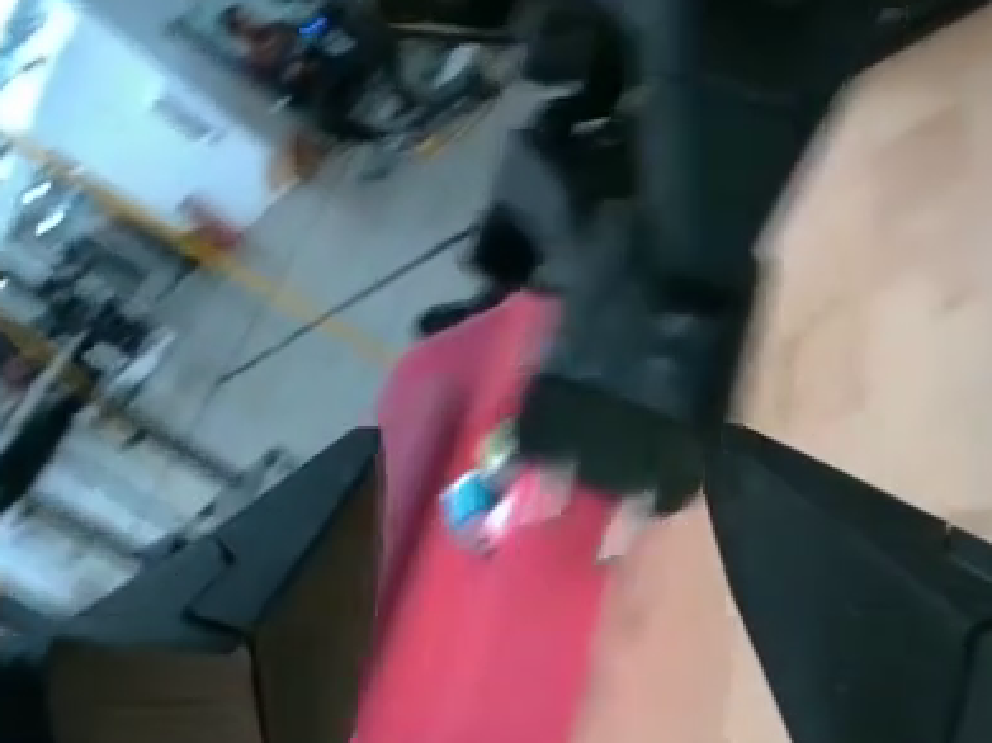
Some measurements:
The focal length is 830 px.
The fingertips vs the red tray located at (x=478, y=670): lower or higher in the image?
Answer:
Higher
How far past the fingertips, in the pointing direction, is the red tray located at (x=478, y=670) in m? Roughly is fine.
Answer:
0.16 m
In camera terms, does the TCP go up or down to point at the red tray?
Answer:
Down
